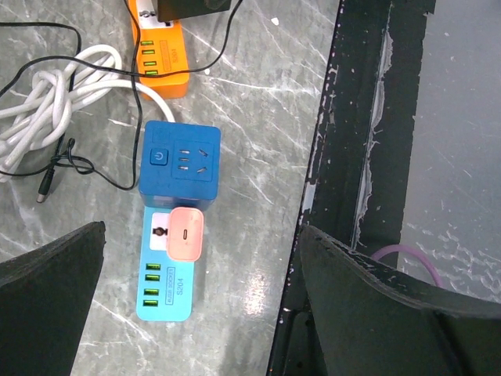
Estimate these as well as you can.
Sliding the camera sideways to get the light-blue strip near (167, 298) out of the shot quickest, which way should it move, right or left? right
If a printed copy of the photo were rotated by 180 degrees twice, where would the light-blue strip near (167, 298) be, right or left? left
